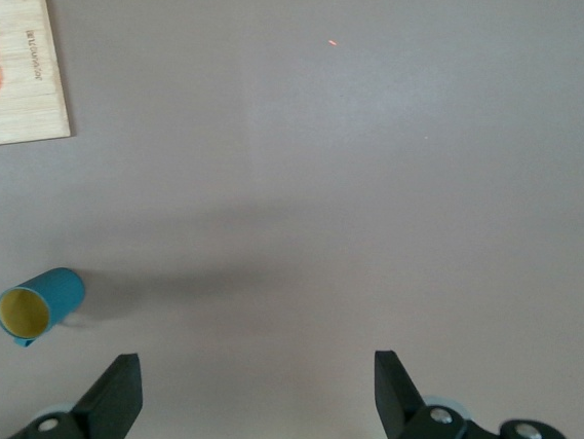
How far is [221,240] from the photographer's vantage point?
2.062 ft

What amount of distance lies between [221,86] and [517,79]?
1.414 ft

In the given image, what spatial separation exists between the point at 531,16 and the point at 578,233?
327 millimetres

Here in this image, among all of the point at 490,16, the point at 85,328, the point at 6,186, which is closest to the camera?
the point at 490,16

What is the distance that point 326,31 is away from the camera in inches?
22.30

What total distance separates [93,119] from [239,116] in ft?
0.740

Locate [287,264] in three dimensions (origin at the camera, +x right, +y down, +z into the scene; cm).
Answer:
(-0.7, 7.1, 63.3)

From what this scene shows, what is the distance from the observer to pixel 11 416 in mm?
702

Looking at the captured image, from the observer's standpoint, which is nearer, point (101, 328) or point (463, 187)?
point (463, 187)

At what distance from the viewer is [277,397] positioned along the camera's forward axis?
0.676 metres

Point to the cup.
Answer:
(37, 304)

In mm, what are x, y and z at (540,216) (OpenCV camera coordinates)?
(377, -5, 606)

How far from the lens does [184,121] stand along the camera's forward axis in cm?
59.6

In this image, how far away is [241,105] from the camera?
58.9 cm

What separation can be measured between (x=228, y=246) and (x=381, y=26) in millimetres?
397

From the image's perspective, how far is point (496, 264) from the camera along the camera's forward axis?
0.622 meters

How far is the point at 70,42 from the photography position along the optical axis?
57.8cm

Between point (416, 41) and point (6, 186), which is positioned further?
point (6, 186)
